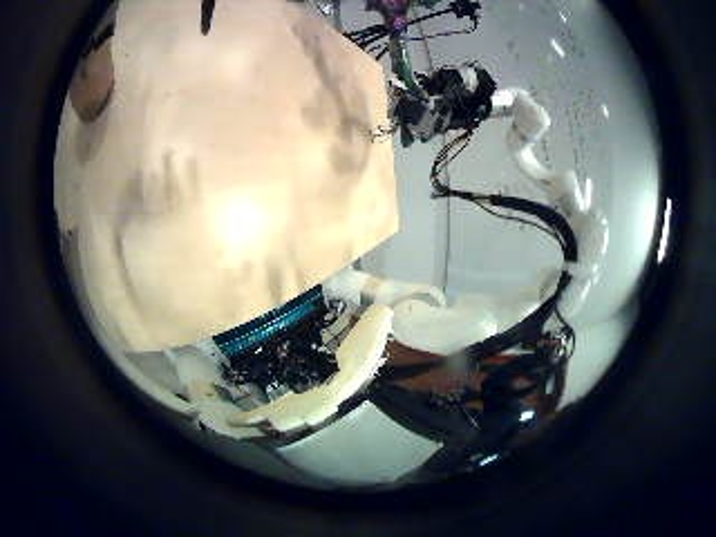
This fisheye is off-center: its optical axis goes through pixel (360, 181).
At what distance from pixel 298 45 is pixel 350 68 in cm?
21.6

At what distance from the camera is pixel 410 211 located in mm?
1193

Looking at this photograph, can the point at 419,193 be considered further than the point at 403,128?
Yes

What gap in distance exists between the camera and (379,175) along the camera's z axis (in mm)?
639

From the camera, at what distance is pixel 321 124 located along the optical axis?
0.417 m

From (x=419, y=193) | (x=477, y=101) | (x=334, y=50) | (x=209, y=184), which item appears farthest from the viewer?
(x=419, y=193)

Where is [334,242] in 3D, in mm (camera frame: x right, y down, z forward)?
(-69, 162, 431)

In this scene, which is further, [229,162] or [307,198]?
[307,198]

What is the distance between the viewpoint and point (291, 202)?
341mm

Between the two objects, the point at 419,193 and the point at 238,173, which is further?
the point at 419,193

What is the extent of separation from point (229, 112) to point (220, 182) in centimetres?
12.3

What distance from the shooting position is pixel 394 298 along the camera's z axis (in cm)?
33.4

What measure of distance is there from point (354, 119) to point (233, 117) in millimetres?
362

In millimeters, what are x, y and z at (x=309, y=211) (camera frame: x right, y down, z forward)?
(-116, 69, 376)

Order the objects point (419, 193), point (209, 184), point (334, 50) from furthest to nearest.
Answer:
point (419, 193), point (334, 50), point (209, 184)

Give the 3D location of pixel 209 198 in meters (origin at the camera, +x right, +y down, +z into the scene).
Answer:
(-0.242, 0.027, 0.212)

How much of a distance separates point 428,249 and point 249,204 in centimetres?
119.6

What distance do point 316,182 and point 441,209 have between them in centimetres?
96.3

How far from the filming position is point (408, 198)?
1197 millimetres

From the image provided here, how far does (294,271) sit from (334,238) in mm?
138

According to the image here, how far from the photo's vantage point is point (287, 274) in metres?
0.313

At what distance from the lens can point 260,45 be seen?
27.1cm

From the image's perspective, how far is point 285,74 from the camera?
0.328 m
